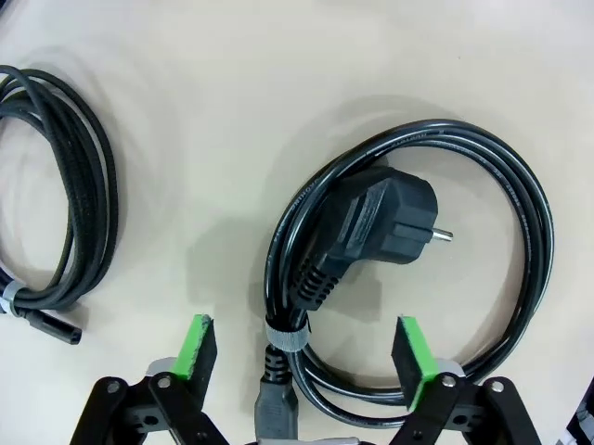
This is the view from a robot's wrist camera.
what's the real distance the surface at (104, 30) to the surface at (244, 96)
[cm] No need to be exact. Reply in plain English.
Straight-line distance, the surface at (104, 30) to the surface at (244, 96): 8 centimetres.
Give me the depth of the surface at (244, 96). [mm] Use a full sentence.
The surface at (244, 96) sits 136 millimetres from the camera.
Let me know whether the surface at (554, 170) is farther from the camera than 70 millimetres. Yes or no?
Yes.
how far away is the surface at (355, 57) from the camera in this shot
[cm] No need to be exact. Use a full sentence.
In camera coordinates, the surface at (355, 57) has a depth of 13 centimetres.
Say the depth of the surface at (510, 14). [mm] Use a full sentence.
The surface at (510, 14) sits 122 millimetres from the camera.
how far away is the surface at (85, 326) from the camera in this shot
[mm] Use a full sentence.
The range from the camera to the surface at (85, 326) is 166 millimetres.
